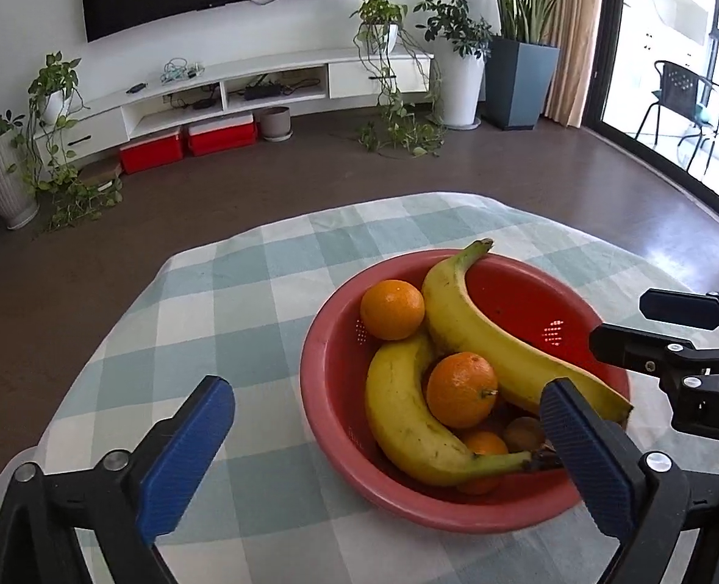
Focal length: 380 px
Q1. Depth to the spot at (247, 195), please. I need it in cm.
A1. 141.7 cm

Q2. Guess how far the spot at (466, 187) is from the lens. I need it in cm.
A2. 146.3 cm

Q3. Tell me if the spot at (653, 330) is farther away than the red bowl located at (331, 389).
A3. yes

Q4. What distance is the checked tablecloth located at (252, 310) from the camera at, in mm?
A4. 320 mm

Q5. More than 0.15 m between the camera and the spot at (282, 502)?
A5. yes

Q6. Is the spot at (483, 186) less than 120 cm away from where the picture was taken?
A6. no

